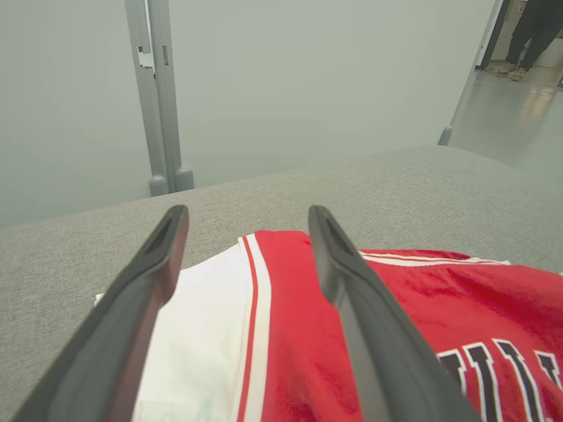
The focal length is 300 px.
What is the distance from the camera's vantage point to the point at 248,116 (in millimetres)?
680

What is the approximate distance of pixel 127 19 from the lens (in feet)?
1.48

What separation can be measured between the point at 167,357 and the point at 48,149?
0.51m

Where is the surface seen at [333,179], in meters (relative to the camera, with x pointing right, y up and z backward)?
(0.071, 0.044, -0.432)

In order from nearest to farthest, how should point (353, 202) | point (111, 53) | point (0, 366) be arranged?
point (0, 366) < point (353, 202) < point (111, 53)

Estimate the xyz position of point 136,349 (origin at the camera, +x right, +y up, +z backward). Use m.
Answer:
(-0.032, -0.031, -0.064)

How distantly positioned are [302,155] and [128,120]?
1.485ft

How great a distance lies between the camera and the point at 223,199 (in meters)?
0.36

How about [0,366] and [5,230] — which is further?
[5,230]

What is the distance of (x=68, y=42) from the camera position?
0.42 m

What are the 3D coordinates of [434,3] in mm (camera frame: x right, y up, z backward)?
(394, 533, -792)

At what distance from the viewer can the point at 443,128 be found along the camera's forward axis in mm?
1100

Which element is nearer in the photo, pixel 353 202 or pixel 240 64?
pixel 353 202

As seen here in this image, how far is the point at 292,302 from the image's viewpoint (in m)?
0.20

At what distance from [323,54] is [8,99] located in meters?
0.63

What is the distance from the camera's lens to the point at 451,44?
905mm

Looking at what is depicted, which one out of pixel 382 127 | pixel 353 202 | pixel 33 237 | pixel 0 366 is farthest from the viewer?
pixel 382 127

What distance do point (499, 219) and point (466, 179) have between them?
0.11m

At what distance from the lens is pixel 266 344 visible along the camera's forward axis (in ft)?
0.58

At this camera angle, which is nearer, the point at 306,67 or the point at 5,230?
the point at 5,230

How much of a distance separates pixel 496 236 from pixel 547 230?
81mm

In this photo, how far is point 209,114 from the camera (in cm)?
62.8

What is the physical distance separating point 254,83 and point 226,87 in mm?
66
